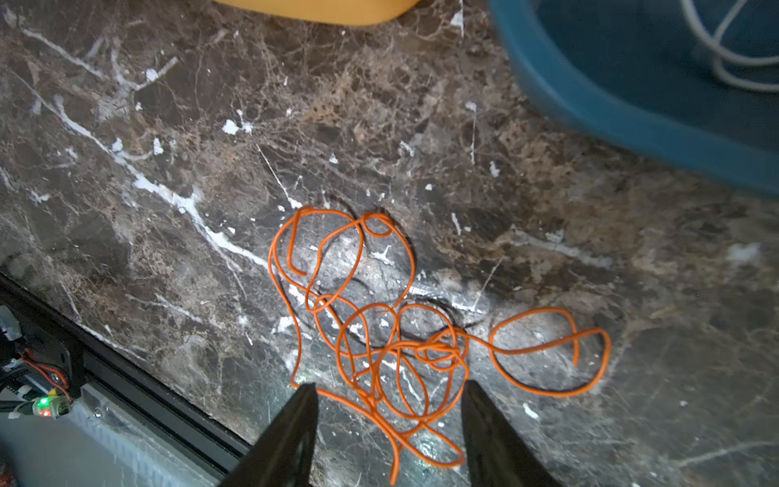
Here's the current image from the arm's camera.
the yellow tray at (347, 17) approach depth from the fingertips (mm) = 71
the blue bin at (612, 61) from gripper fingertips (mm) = 135
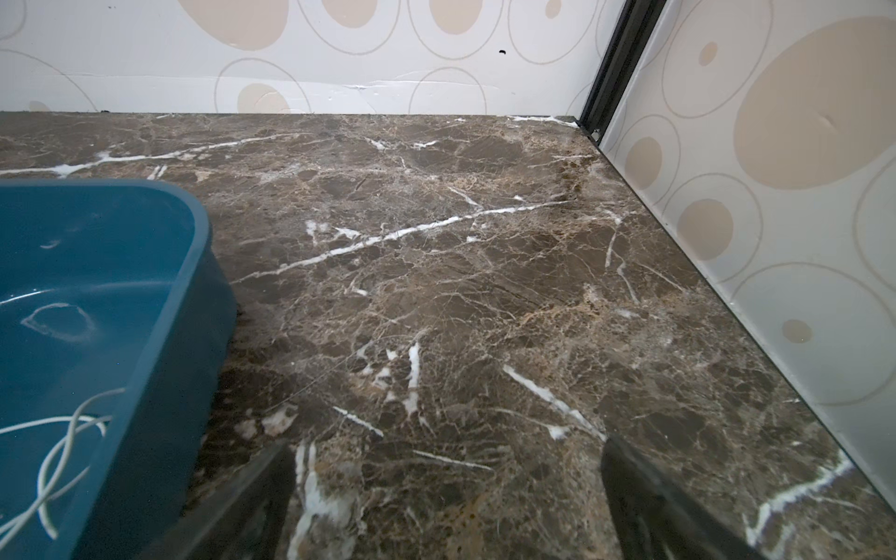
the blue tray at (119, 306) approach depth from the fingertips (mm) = 96
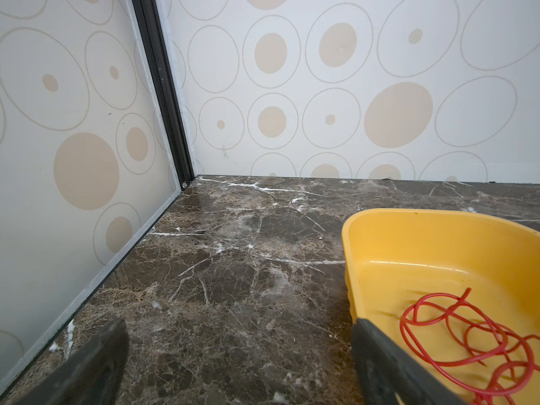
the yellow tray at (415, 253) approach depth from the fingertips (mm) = 132
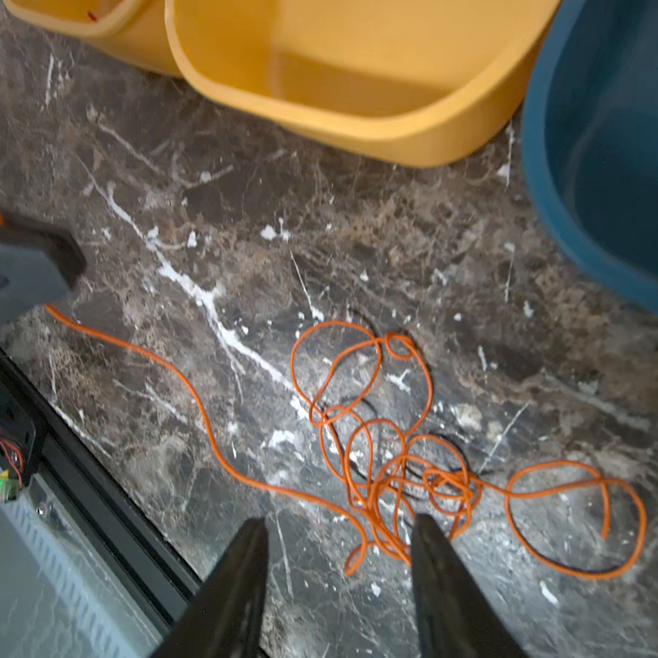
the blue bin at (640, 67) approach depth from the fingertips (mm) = 101
